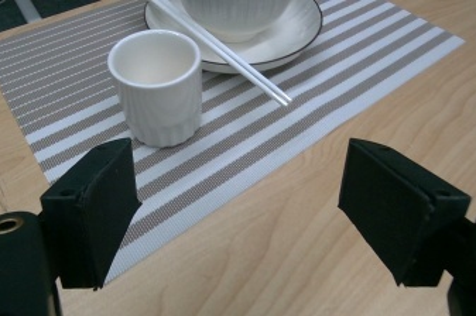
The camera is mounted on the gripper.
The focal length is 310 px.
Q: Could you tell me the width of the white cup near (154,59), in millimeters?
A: About 58 mm
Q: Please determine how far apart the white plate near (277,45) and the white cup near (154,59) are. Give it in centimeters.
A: About 14.3 cm
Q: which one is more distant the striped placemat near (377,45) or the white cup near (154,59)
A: The striped placemat
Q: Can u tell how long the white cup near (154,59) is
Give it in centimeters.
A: About 8.9 cm
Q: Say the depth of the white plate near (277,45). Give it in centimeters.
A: About 32.3 cm
